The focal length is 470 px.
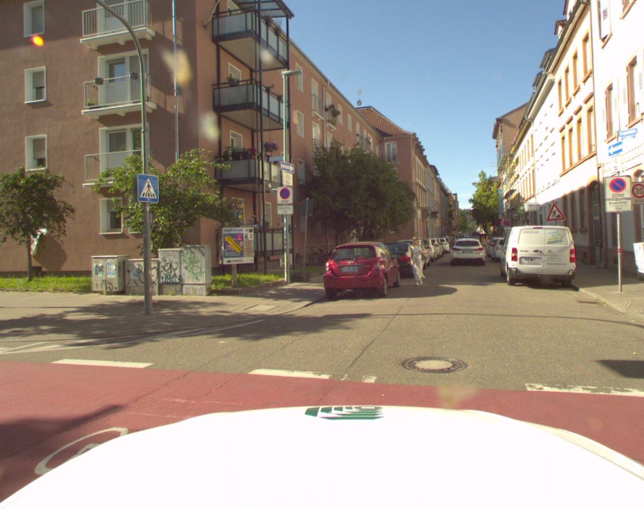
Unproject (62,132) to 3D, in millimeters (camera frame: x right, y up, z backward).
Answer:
(-10507, 4897, -19280)

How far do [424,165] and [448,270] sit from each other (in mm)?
47023

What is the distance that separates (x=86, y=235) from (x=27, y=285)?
10.1 feet

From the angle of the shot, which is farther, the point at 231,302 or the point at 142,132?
the point at 142,132

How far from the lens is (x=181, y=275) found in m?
13.5

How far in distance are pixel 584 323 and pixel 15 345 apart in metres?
9.66

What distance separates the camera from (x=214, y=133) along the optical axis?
18.4 m

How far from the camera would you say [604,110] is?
18290 mm

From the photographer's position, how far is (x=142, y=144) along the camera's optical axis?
18.5 metres

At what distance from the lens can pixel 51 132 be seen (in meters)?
19.4

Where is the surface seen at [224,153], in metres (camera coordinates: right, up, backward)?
(-3.78, 3.92, -18.37)

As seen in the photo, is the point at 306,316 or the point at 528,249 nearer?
the point at 306,316

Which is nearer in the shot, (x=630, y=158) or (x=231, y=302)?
(x=231, y=302)

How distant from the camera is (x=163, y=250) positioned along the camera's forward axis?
15460mm

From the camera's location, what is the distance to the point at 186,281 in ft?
44.1

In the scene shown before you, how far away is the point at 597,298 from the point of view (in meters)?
11.5

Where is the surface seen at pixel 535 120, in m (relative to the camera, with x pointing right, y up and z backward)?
(17.74, 10.96, -37.90)

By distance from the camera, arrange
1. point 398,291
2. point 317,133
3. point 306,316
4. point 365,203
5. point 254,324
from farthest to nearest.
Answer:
point 317,133, point 365,203, point 398,291, point 306,316, point 254,324

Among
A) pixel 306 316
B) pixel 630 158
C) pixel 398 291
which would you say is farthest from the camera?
pixel 630 158

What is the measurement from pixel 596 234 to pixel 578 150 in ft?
15.5

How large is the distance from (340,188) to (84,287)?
1358 cm

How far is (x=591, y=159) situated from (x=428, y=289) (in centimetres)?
1269

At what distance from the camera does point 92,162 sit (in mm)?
18806
